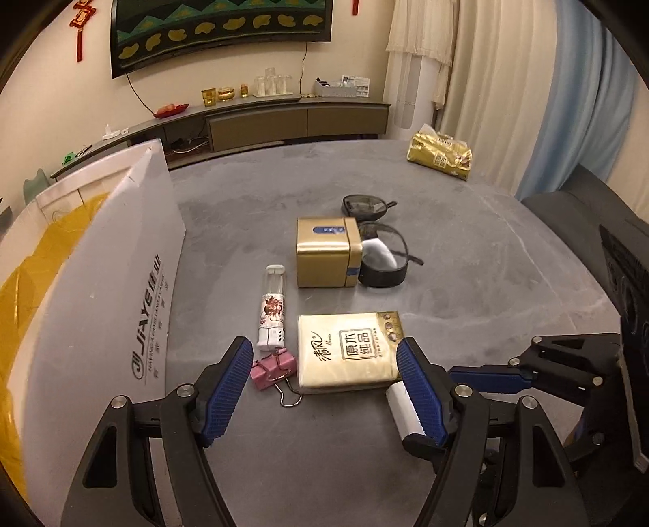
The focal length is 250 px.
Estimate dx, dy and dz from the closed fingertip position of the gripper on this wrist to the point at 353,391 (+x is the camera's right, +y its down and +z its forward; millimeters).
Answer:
(21, 46, 30)

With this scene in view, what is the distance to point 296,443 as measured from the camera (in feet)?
0.438

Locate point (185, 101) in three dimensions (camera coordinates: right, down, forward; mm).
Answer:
(-913, -1143, 1148)

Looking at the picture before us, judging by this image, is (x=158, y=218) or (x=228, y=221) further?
(x=228, y=221)

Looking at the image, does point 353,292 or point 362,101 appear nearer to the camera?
point 353,292

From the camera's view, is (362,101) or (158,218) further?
(362,101)

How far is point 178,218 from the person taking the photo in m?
0.243

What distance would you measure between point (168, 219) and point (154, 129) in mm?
1305

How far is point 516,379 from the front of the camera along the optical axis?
0.347 feet

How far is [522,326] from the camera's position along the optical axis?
0.197m

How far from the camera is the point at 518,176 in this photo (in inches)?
44.85

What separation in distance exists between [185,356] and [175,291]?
0.074 metres

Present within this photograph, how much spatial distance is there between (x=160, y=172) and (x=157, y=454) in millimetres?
237

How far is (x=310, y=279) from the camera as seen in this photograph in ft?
0.686

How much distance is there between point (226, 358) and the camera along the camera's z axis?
0.095 meters

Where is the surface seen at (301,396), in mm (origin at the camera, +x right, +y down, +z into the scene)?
(-15, 83, 156)

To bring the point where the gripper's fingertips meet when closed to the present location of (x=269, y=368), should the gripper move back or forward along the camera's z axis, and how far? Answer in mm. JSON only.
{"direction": "forward", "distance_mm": 26}

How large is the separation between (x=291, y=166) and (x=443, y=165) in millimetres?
296

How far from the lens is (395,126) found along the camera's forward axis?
1509 mm

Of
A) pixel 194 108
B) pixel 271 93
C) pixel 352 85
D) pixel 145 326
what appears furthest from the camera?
pixel 352 85

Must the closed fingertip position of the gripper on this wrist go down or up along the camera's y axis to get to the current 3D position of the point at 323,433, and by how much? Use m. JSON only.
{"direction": "down", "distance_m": 0.069}

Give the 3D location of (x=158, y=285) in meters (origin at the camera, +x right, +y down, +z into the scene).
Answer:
(-0.136, 0.009, 0.172)

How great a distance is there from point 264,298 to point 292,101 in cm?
143.4

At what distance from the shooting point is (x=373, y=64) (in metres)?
1.385

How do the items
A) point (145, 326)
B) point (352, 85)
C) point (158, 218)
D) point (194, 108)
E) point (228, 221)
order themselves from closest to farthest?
point (145, 326)
point (158, 218)
point (228, 221)
point (194, 108)
point (352, 85)

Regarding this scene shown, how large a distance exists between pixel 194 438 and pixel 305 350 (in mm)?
104

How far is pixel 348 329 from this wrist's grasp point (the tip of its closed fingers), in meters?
0.038
